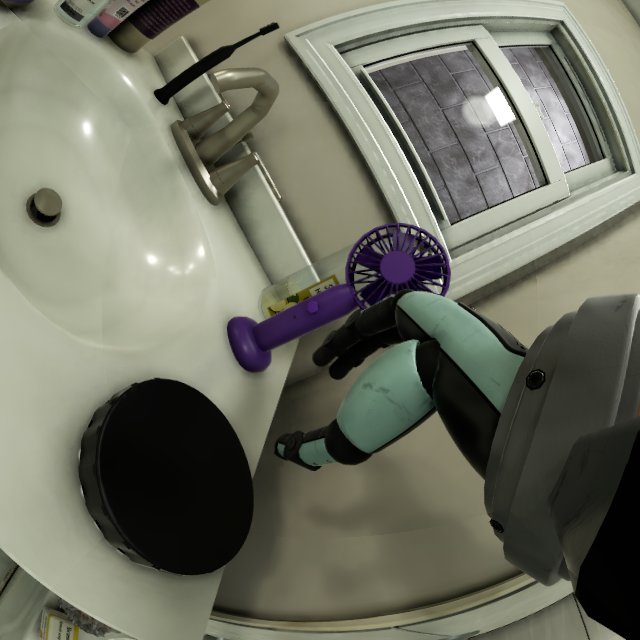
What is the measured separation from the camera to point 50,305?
0.512ft

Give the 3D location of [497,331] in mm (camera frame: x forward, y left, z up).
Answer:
(64, -48, -3)

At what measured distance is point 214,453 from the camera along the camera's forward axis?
0.141 metres

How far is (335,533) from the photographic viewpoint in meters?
0.195

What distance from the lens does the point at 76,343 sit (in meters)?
0.105

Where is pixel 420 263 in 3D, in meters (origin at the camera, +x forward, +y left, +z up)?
(0.235, -0.090, 0.051)

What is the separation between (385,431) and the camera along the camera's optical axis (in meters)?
0.077

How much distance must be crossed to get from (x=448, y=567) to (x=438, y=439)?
132 millimetres

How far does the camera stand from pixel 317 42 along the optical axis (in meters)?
0.301

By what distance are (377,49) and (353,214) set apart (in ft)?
1.080

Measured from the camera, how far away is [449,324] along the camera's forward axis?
0.248 feet

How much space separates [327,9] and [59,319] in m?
0.624

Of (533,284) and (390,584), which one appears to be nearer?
(390,584)

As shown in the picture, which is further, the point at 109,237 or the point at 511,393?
the point at 109,237

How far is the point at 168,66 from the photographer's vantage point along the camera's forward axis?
1.011ft

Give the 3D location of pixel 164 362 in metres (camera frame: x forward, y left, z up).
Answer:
(0.164, 0.104, -0.028)

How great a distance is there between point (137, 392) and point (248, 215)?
35.6cm

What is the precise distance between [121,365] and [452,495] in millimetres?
255

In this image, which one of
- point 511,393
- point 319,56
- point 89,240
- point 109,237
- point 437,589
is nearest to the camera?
point 511,393

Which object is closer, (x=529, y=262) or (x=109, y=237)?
(x=109, y=237)

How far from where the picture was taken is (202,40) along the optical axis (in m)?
0.304

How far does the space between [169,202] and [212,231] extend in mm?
70

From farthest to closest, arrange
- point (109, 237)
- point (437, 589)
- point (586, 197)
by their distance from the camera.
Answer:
point (586, 197), point (109, 237), point (437, 589)
